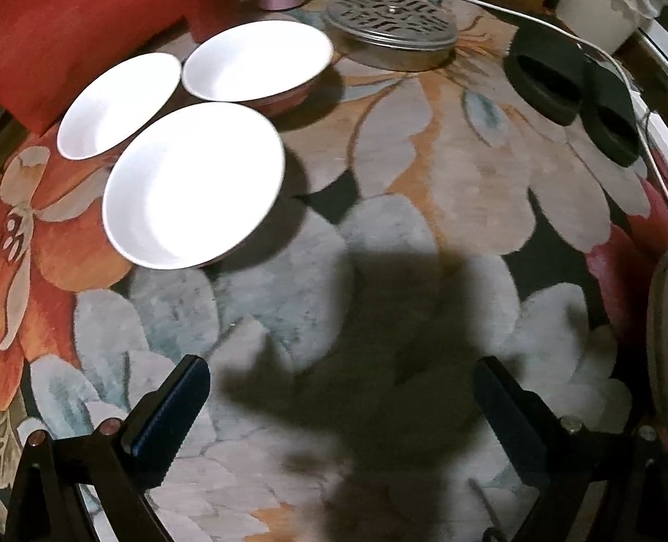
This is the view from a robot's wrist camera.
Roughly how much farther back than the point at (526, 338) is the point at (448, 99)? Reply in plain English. Estimated 2.4 in.
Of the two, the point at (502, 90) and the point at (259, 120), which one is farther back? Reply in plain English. Farther: the point at (502, 90)
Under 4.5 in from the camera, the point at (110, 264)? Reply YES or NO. NO
